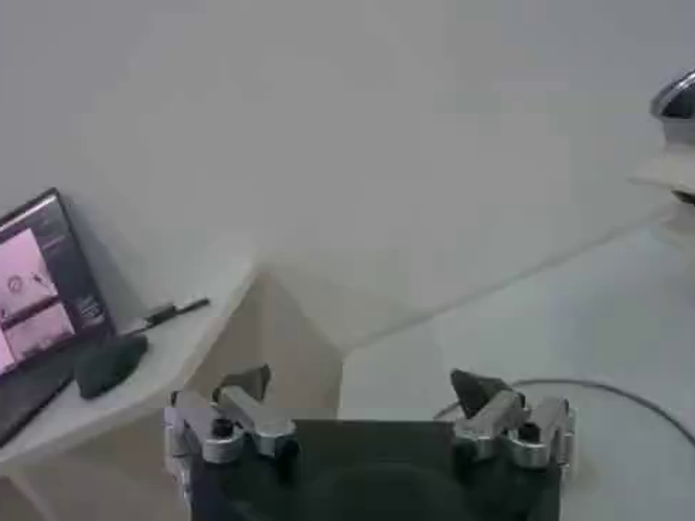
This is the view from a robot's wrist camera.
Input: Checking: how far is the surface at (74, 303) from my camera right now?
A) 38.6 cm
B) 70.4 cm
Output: B) 70.4 cm
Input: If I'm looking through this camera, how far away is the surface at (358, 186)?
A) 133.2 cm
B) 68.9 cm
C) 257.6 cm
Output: B) 68.9 cm
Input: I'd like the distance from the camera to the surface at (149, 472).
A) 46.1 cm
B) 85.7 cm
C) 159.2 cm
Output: B) 85.7 cm
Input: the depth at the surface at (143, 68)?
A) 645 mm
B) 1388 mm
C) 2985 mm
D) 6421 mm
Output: A) 645 mm
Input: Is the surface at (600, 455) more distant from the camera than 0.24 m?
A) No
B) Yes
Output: B) Yes
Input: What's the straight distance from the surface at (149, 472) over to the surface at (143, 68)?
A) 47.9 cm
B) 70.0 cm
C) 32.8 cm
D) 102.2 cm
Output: B) 70.0 cm
